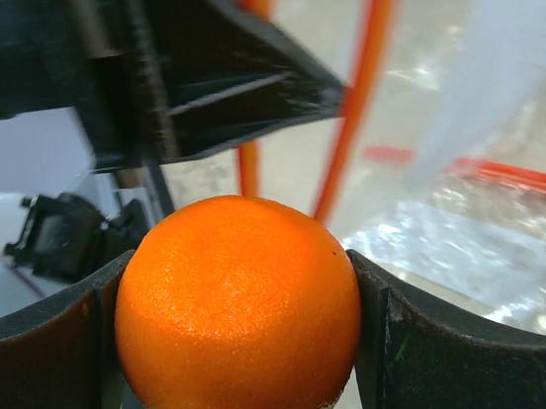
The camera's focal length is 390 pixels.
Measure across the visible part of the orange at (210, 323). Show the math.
Physical size: about 6.7 cm
Opposite edges: (116, 323), (359, 323)
Size in the image = 359 - 116 = 243 px
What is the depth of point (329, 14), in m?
0.440
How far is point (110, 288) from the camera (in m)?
0.109
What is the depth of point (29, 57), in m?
0.117
